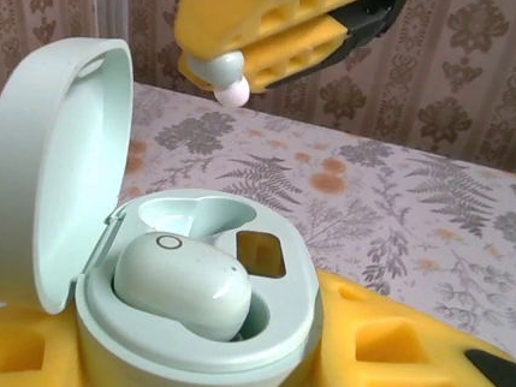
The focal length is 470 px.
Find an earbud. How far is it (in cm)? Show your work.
Pixel: (175, 277)
Opposite edges: (121, 255), (248, 309)
Apparent size = sqrt((248 - 121)^2 + (309 - 255)^2) = 138 px
True size ≈ 2.0 cm
Depth = focal length * true size / apparent size = 470 * 2.0 / 138 = 6.8 cm
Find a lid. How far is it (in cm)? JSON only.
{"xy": [70, 165], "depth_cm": 9.0}
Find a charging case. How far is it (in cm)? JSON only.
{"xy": [54, 232], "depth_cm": 8.0}
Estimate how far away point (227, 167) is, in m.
0.568
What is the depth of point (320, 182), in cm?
55.0
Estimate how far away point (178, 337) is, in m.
0.061
